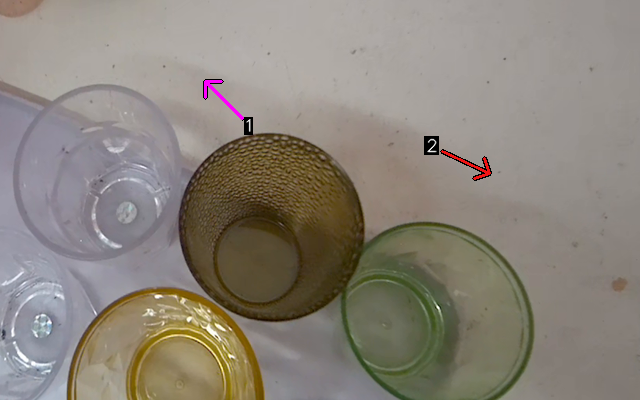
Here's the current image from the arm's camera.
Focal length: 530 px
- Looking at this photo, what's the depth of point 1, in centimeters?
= 35.2
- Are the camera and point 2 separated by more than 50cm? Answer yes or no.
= no
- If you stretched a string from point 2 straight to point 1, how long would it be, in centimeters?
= 17.7
